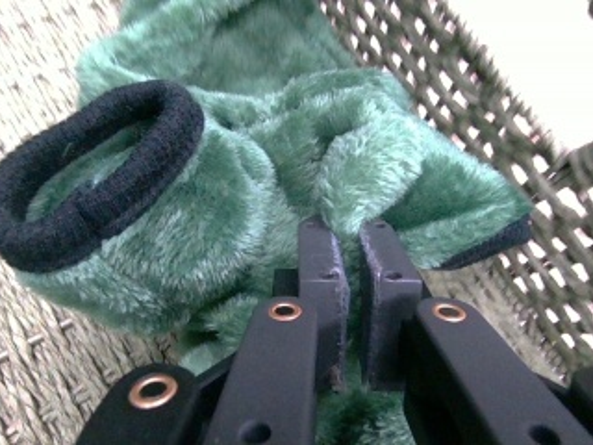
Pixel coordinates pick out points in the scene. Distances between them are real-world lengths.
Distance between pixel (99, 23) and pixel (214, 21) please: Straight line: 0.057 m.
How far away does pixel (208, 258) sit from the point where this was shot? Around 0.105 m.
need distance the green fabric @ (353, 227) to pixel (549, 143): My estimate is 0.074 m.
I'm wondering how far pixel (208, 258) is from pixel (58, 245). I get 0.034 m.
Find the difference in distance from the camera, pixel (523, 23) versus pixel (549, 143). Around 0.117 m, I think.
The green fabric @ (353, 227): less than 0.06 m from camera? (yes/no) No
